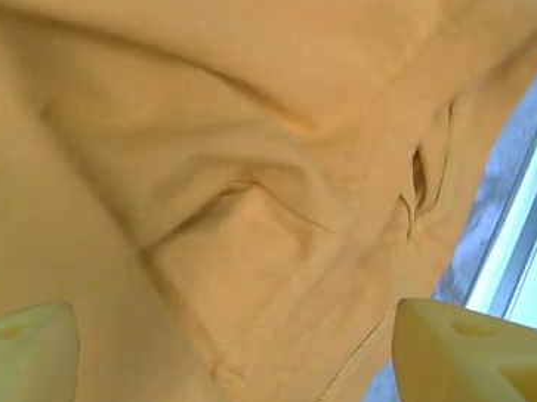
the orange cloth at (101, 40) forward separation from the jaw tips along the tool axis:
77 mm.
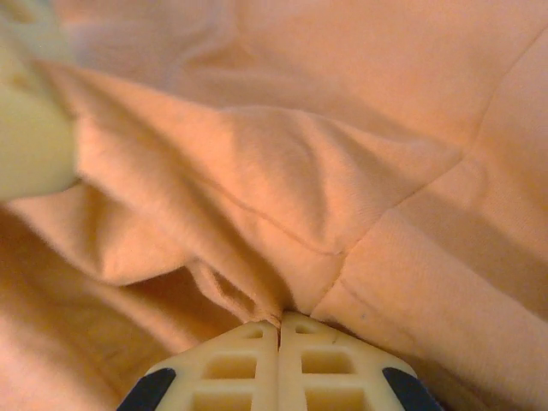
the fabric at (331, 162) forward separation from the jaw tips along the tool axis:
11 mm.
